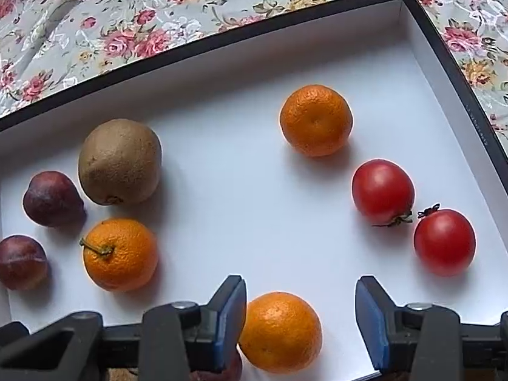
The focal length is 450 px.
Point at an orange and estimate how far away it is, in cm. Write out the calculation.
Position in the image: (315, 116)
Opposite edges: (300, 88), (332, 152)
Span in the image = √((332 − 300)² + (152 − 88)²) = 72 px
True span ≈ 4.1 cm
Distance = focal length × true span ÷ span in the image = 450 × 4.1 ÷ 72 = 25.6 cm
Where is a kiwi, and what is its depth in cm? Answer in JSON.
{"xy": [120, 159], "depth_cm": 23.6}
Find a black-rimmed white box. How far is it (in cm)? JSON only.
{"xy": [238, 203], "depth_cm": 26.8}
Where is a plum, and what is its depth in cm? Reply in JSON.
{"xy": [19, 255], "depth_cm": 23.3}
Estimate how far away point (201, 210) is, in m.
0.268
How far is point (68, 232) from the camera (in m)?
0.267
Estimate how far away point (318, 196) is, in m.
0.267
